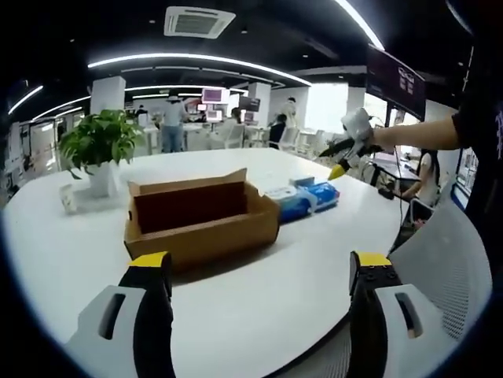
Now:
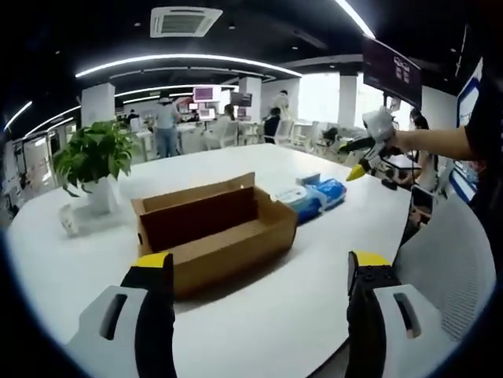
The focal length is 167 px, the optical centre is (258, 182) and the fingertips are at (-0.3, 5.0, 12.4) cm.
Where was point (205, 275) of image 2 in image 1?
[186, 253]
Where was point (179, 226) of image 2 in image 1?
[169, 210]
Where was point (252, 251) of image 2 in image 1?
[235, 238]
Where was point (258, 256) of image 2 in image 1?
[241, 244]
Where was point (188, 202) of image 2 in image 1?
[180, 189]
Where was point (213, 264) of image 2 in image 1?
[194, 243]
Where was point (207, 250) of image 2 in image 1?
[190, 229]
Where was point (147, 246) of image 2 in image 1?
[136, 224]
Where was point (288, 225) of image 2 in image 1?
[271, 217]
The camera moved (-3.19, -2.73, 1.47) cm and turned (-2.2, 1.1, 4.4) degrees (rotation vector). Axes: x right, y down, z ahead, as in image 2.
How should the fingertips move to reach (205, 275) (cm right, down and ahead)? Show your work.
Match in image 1: (186, 253)
Lens distortion: too large to triangulate
Estimated depth ≈ 22.3 cm
Right of the camera ≈ -8.5 cm
Down from the camera ≈ 14.6 cm
Offset = (right, down, depth) - fingertips = (-8.5, 14.6, 22.3) - (-0.3, 5.0, 12.4) = (-8.2, 9.6, 9.9) cm
Is that point where the fingertips would close? no
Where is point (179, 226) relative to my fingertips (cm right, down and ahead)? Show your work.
Match in image 1: (169, 210)
Lens distortion: noticeable, but triangulation still works here
Corrected for the turn = (169, 210) rotated by (2.2, -1.1, -4.4) degrees = (168, 211)
Shift in y = 211 - 226 = -15 px
Pixels from centre = 211 - 182 = 29 px
Depth = (focal length × move down - pixels from centre × move ahead) / shift = (167 × (-2.73) - 29 × 1.47) / (-15) = (-455.91 - 42.63) / (-15) = -498.54 / (-15) = 33.2 cm
Right of the camera ≈ -17.6 cm
Down from the camera ≈ 9.8 cm
Offset = (right, down, depth) - fingertips = (-17.6, 9.8, 33.2) - (-0.3, 5.0, 12.4) = (-17.3, 4.8, 20.8) cm
Is that point where the fingertips would close? no
